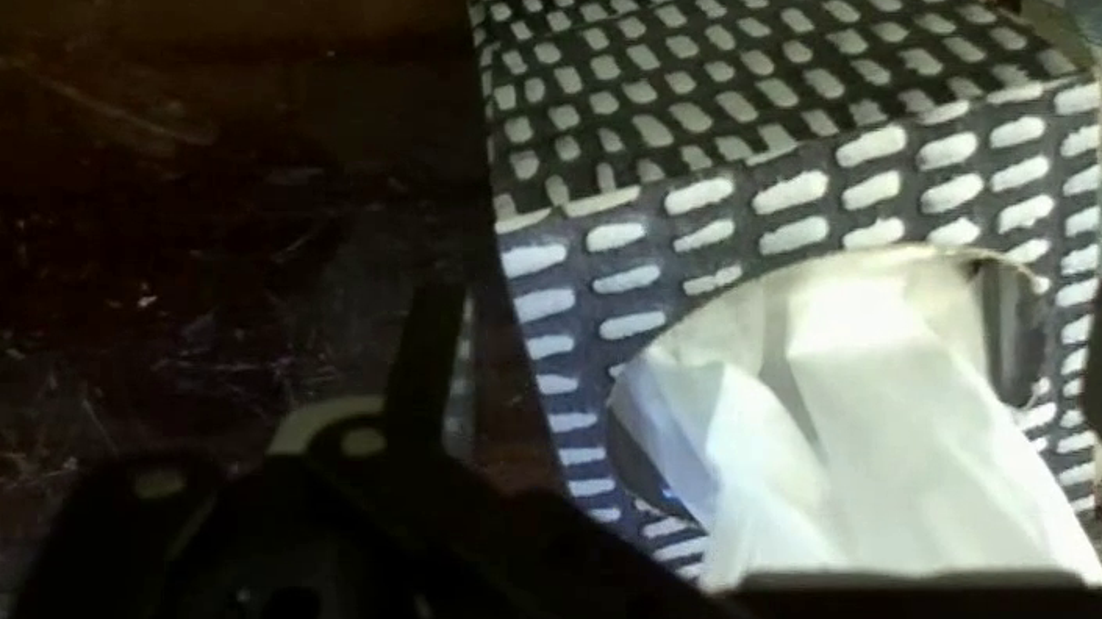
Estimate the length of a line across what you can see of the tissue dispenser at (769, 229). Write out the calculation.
Physical size ≈ 11.1 cm
Opposite edges: (504, 270), (1098, 180)
Size in the image = √((1098 - 504)² + (270 - 180)²) = 601 px
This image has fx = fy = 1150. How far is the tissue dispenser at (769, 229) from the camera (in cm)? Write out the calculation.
Distance from the camera = focal length · physical size / size in the image = 1150 · 11.1 / 601 = 21.2 cm
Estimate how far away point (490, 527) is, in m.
0.095
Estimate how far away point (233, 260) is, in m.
0.354
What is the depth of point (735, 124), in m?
0.211
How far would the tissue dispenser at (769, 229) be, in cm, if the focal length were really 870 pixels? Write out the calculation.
Distance from the camera = focal length · physical size / size in the image = 870 · 11.1 / 601 = 16.1 cm
